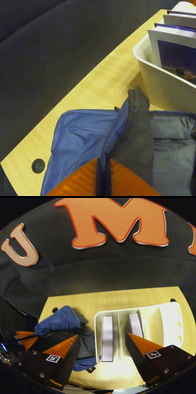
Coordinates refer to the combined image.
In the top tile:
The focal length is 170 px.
Input: Is it the spot at (44, 30) or the bookshelf at (179, 92) that's farther from the camera?
Output: It's the spot at (44, 30).
Input: Estimate the true distance between the spot at (101, 165) and the spot at (163, 120).
Output: It's about 29 centimeters.
Input: Determine the distance from the spot at (29, 178) to the bookshelf at (179, 92).
Output: That's roughly 51 centimeters.
Input: Depth-wise, which is further back, the spot at (163, 120) or the spot at (101, 165)?
Output: The spot at (163, 120) is more distant.
Input: If I'm looking through this camera, how far away is the spot at (173, 41)?
Output: Roughly 27 centimeters from the viewpoint.
